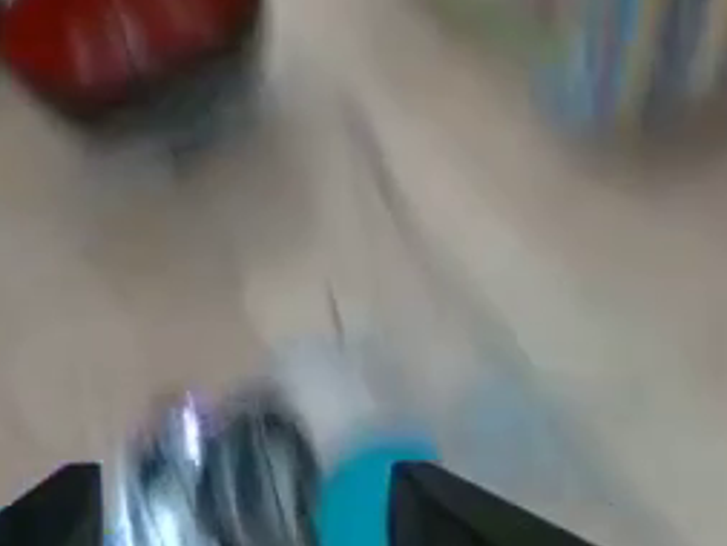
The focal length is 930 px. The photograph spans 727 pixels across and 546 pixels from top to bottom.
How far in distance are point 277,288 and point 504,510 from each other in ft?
0.844

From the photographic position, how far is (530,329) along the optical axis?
31.9 cm

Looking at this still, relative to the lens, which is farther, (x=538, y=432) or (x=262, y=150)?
(x=262, y=150)

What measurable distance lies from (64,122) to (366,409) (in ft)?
0.556

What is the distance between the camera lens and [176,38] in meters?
0.391

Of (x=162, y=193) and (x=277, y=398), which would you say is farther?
(x=162, y=193)

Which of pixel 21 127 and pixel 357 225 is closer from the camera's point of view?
pixel 357 225

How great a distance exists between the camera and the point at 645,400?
0.298 metres

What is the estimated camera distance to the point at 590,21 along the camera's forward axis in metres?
0.315

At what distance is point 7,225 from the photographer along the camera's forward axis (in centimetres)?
39.0

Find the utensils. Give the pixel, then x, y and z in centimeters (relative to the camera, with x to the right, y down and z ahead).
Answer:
(219,533), at (-4.2, 7.6, 26.5)

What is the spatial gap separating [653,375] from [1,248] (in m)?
0.257

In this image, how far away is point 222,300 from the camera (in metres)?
0.346

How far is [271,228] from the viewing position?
0.364m

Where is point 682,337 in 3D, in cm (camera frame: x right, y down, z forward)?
(9.4, 2.0, 30.9)

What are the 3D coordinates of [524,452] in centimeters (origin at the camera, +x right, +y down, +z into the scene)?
(4.6, 5.4, 29.2)

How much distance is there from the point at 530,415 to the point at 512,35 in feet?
0.527

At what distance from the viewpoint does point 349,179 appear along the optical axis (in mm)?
373
